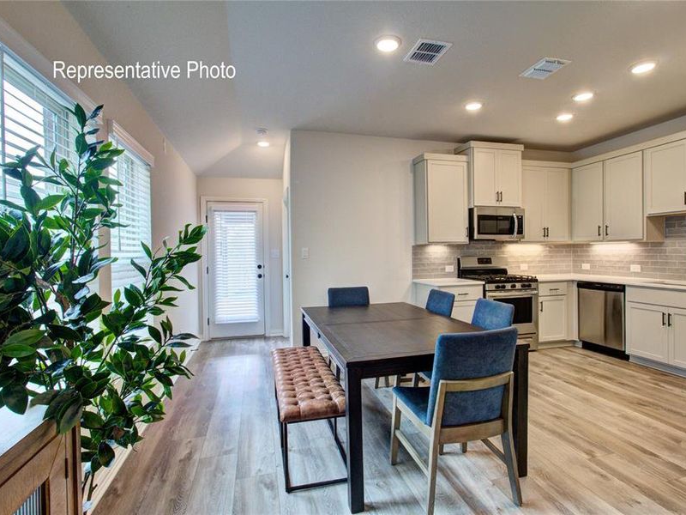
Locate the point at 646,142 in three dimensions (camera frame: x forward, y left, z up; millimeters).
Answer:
(3764, -3395, 1291)

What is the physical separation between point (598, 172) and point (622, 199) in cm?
49

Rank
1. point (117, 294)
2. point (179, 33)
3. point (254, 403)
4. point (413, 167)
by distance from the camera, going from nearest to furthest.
point (117, 294) < point (179, 33) < point (254, 403) < point (413, 167)

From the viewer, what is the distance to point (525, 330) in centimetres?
411

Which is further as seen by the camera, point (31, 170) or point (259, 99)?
point (259, 99)

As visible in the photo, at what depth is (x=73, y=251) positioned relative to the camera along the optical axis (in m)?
1.13

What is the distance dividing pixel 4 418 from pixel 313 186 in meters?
3.32

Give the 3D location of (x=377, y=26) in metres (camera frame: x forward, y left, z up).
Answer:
(2.11, -0.21, 1.40)

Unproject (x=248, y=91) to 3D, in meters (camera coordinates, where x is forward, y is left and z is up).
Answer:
(2.98, 0.79, 1.39)

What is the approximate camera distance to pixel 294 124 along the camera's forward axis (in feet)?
12.3

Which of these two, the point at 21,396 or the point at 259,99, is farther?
the point at 259,99

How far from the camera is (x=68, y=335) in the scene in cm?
97

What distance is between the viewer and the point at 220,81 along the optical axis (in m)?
2.74

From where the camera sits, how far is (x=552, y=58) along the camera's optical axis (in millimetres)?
2474

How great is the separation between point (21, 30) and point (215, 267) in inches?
156

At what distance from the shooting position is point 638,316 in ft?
11.7

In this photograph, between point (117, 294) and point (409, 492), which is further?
point (409, 492)

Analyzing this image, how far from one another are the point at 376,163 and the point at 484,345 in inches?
120

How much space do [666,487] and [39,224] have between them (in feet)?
9.62

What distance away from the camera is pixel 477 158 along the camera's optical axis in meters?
4.12

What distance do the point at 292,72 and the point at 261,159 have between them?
228 cm

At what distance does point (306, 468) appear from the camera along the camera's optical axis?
2.08 metres

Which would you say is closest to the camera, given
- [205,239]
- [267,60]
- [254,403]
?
[267,60]
